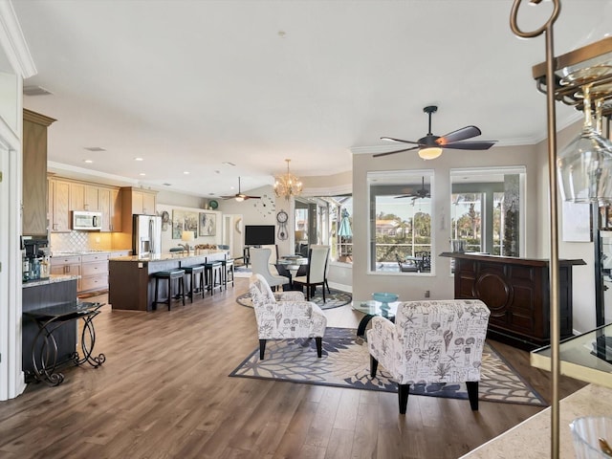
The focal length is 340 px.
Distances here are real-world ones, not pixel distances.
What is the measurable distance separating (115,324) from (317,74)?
14.3 ft

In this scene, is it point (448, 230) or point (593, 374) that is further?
point (448, 230)

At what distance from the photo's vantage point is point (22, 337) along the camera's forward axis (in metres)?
2.93

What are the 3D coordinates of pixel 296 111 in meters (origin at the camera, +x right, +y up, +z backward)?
(-0.11, 1.45, -4.16)

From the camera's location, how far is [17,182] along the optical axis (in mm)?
2746

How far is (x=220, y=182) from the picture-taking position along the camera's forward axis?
10.4m

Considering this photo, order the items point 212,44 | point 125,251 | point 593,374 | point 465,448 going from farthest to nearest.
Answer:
point 125,251 > point 212,44 > point 465,448 > point 593,374

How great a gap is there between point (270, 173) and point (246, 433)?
6.93 meters

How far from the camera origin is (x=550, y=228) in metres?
0.55

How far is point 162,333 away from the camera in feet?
14.6

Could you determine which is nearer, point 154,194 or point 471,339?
point 471,339

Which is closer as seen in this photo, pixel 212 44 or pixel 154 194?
pixel 212 44

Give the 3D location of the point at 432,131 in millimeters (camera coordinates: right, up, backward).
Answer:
(1822, 1409, -4859)

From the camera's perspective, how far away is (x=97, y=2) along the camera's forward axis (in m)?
2.24

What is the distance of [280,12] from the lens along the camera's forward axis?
2312mm

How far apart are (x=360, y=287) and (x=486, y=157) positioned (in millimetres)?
2946

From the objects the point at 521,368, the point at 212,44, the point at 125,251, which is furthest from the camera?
the point at 125,251

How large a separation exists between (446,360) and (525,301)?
6.71 feet

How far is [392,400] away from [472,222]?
519cm

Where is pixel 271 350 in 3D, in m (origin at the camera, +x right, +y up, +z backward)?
(-0.39, -1.36, -3.80)

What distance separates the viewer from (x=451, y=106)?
395 centimetres

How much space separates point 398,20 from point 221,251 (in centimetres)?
671

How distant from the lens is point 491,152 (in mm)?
5410
